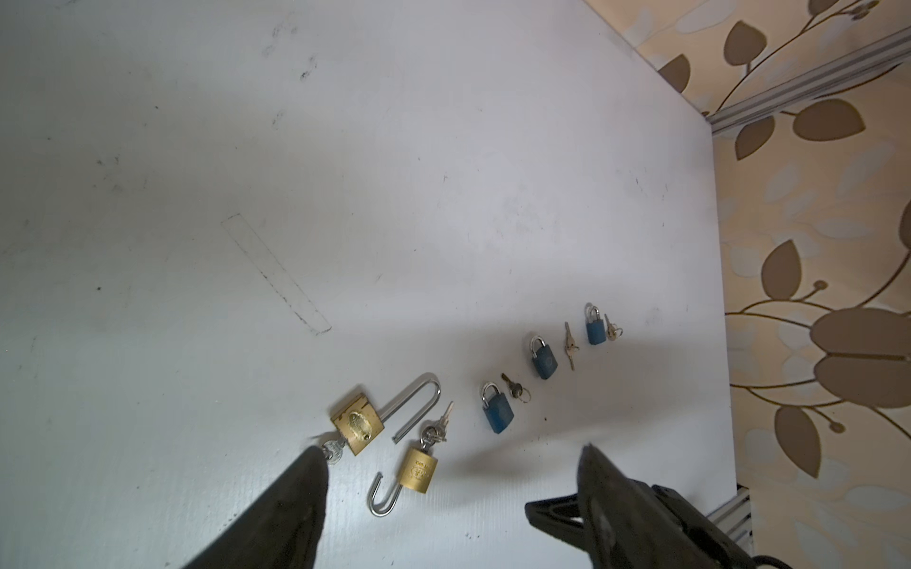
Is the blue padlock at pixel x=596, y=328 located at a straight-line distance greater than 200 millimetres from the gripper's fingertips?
Yes
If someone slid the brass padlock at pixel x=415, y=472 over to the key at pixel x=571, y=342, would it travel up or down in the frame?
Up
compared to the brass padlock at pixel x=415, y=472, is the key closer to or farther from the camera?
Farther
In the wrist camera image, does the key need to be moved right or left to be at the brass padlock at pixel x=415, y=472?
Left
